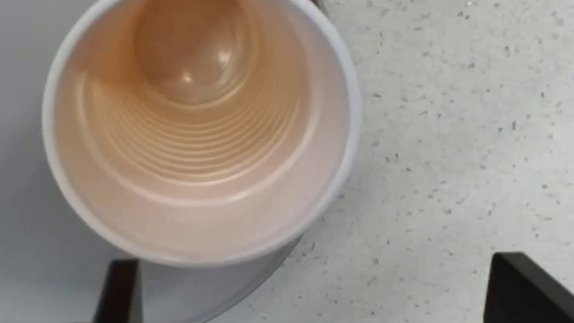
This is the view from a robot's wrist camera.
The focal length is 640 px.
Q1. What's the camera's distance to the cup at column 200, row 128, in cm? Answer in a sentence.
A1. Looking through the camera, the cup at column 200, row 128 is about 28.2 centimeters away.

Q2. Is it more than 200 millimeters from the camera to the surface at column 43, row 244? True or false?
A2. true

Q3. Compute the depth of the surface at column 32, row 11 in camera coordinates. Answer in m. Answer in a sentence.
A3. The depth of the surface at column 32, row 11 is 0.280 meters.

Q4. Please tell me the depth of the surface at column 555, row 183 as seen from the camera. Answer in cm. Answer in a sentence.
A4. The surface at column 555, row 183 has a depth from the camera of 35.1 centimeters.

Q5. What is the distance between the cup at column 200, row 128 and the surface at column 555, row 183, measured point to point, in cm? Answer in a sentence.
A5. In the real scene, the cup at column 200, row 128 and the surface at column 555, row 183 are separated by 18.8 centimeters, point to point.

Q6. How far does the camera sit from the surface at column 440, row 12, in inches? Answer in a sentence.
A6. Measured from the camera, the surface at column 440, row 12 is 12.1 inches away.

